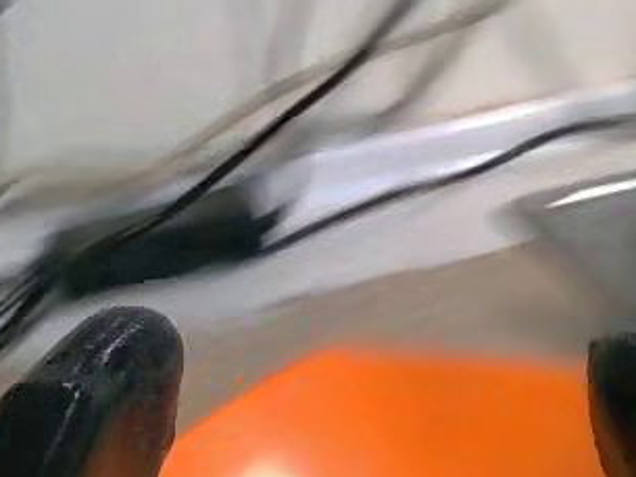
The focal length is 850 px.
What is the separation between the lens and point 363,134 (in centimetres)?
55.8

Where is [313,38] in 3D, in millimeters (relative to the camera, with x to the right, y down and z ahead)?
(-2, -120, 517)

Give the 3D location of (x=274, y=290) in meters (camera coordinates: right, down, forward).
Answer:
(-0.023, 0.029, 0.462)

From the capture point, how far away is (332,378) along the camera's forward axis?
9.96 inches

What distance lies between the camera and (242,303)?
1.486 ft

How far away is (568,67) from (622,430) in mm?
510

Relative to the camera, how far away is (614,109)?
57.3cm

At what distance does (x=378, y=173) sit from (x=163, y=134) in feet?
0.452

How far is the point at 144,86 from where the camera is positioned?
51.3cm

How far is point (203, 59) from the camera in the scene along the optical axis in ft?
1.681

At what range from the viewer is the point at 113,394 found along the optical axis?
79 mm

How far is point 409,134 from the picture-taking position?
1.837 ft

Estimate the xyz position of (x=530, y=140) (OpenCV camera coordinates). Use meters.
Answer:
(0.142, -0.065, 0.566)

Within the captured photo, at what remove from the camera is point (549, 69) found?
56.6 cm

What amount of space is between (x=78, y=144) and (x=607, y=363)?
0.462 m

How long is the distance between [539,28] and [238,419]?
397 millimetres
